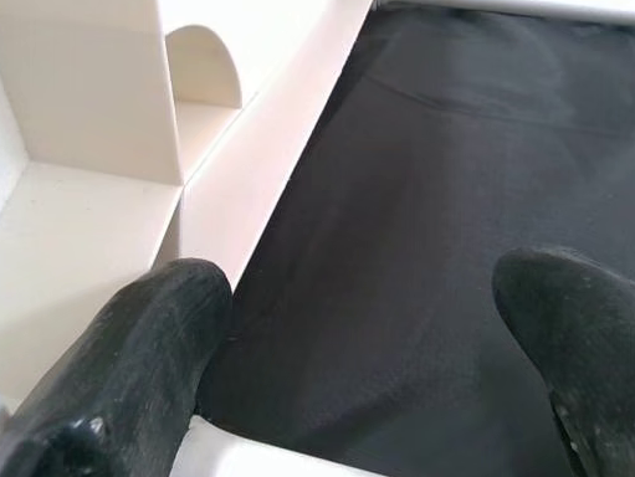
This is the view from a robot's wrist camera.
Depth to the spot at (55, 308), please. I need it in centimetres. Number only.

8.9

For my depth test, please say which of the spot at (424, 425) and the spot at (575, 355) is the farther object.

spot at (424, 425)

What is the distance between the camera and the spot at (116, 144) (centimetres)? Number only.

10.0

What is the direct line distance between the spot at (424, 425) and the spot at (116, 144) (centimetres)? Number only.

11.6

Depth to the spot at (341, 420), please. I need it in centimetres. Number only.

15.3

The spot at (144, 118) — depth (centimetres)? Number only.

9.5

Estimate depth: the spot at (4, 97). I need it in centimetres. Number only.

9.4

